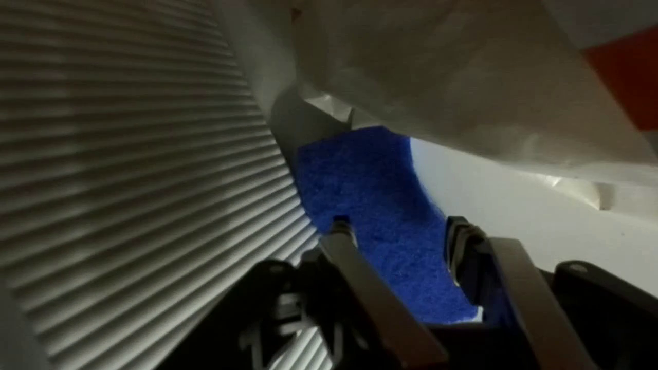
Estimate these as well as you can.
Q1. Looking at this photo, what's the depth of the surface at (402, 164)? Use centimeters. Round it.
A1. About 20 centimeters

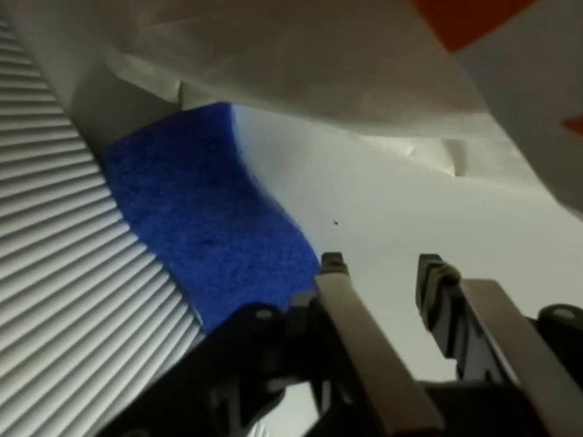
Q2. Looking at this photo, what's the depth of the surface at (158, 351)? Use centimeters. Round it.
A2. About 19 centimeters

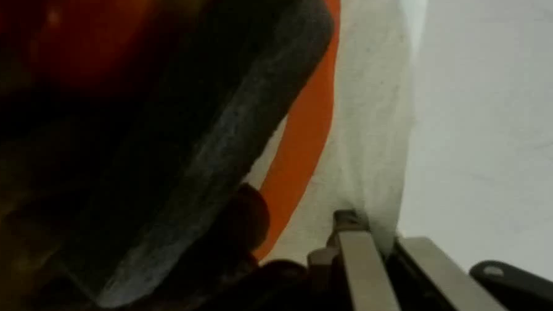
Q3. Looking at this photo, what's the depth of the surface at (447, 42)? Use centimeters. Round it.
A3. About 20 centimeters

